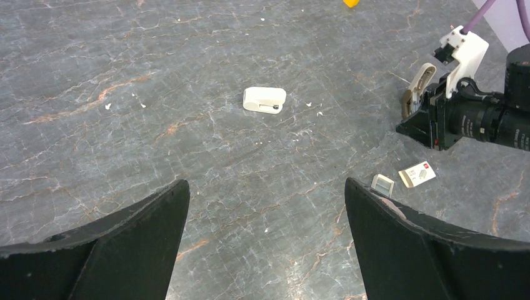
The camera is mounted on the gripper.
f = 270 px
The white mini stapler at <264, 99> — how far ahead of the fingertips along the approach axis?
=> around 0.248 m
